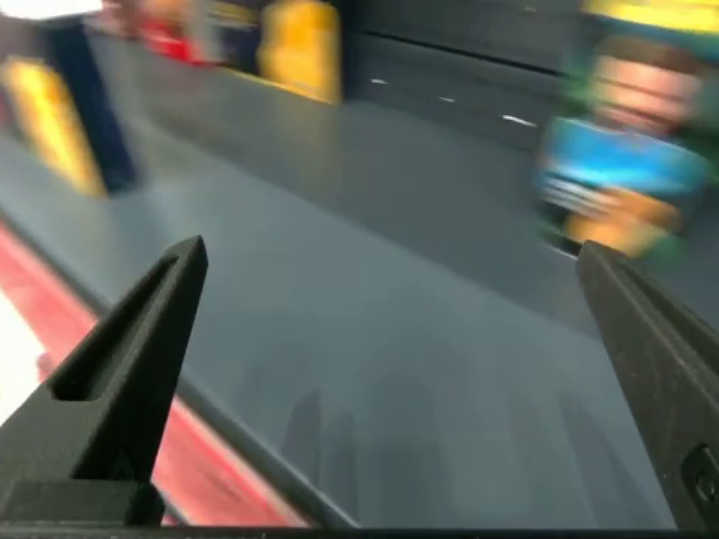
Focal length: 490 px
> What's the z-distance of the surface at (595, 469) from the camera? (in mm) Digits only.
166
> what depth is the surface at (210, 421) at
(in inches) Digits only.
7.2
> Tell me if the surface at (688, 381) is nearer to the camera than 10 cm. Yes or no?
yes
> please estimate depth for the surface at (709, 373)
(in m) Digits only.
0.080
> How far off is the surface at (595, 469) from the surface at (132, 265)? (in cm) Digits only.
21.9
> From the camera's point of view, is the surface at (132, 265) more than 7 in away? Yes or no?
yes
